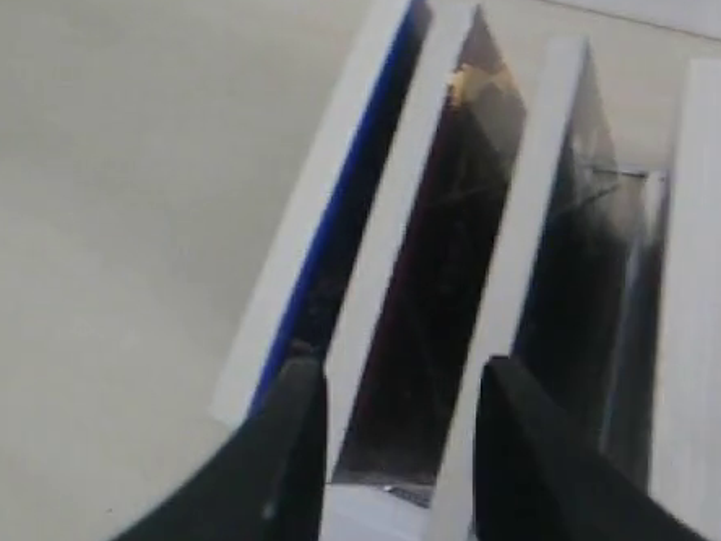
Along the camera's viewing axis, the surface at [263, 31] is 49.9 cm out.
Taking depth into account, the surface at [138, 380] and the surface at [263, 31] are 22.3 cm apart.
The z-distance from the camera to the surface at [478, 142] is 26.2 cm.
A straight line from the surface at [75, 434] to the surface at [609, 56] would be 36.8 cm long.
